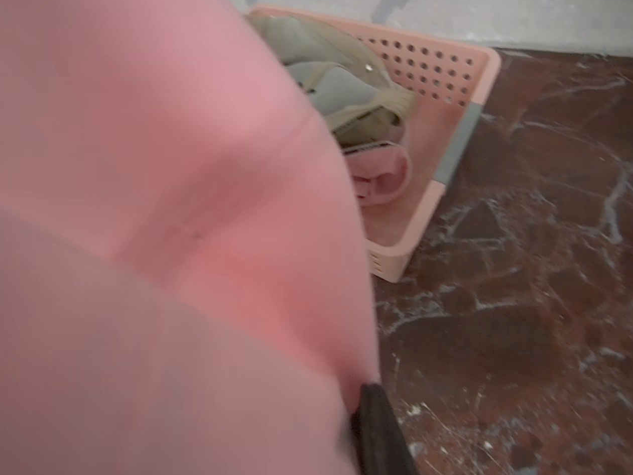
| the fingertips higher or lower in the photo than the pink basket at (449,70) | lower |
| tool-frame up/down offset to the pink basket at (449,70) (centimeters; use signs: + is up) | 4.8 |
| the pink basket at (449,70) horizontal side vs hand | right |
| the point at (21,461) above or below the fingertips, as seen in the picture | below |
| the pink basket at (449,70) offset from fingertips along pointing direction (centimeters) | 29.7 |
